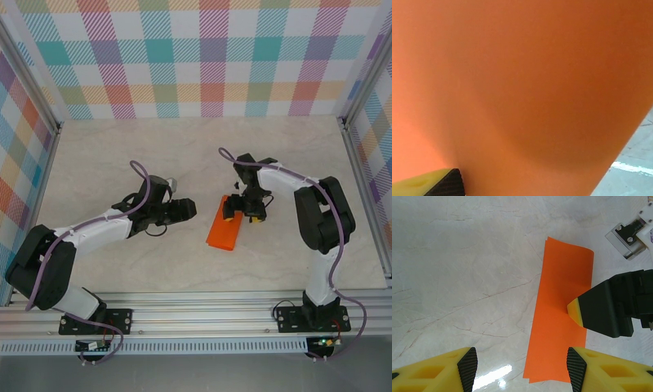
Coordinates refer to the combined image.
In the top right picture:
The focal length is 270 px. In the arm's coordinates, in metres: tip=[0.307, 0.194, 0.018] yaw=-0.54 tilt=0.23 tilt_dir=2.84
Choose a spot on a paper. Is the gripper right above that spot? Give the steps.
Paper: at (535, 39)
Spot straight below the gripper: (565, 172)
Offset right in the image: about -0.008 m
Offset up in the image: about 0.050 m
Image right, in the arm's axes = (cos(yaw), sin(yaw)) = (cos(-0.54), sin(-0.54)) = (0.858, -0.514)
Image up, in the arm's axes = (-sin(yaw), cos(yaw)) = (0.514, 0.858)
Move = offset right * image right + offset up * image up = -0.008 * (0.858, -0.514) + 0.050 * (0.514, 0.858) = (0.019, 0.047) m
New position = tip + move = (0.307, 0.194) + (0.019, 0.047) = (0.326, 0.241) m
Length of the move = sqrt(0.019^2 + 0.047^2) = 0.051 m
Lined up (within 0.02 m)? 0.051 >= 0.02, so no
